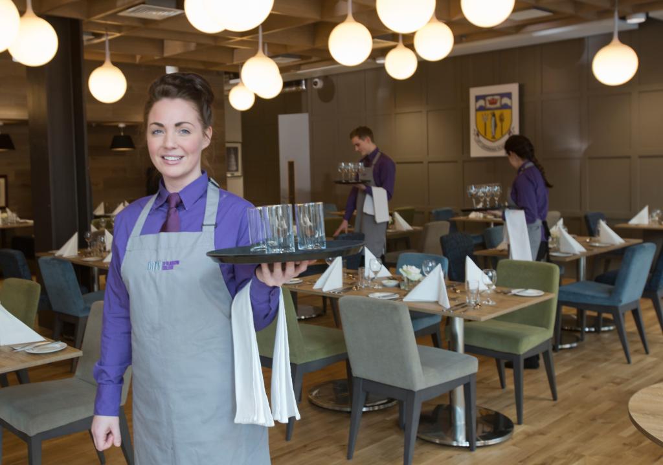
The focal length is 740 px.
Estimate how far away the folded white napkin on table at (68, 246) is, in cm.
684.8
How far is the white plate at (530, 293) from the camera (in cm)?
451.2
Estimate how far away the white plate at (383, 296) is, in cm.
455.9
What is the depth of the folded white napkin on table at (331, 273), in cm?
499.6
